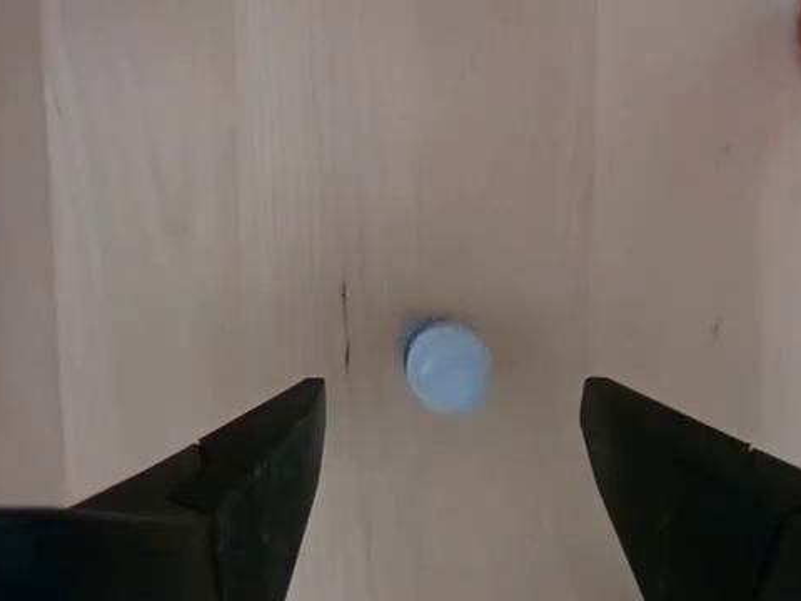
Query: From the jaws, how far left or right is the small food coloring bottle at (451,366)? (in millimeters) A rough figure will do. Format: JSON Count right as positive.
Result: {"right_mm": -2}
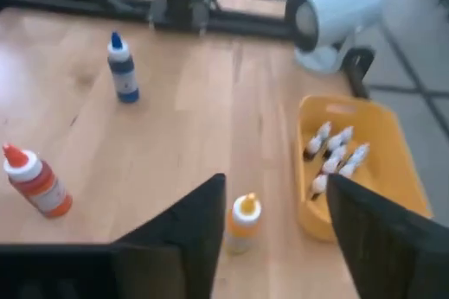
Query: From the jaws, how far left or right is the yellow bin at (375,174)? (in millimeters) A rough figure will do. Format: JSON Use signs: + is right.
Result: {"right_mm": 183}
